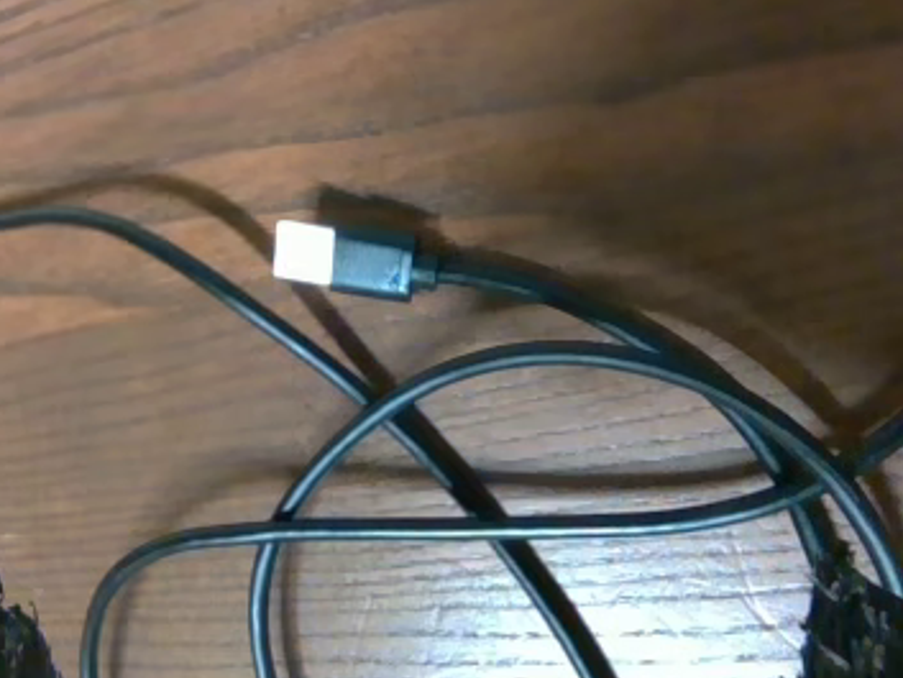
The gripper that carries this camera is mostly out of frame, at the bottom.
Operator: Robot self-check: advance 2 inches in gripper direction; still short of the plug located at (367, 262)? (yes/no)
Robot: yes
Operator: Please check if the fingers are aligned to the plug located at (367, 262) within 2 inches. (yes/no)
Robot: yes
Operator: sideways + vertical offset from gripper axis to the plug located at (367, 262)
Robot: left by 0.3 inches and up by 0.8 inches
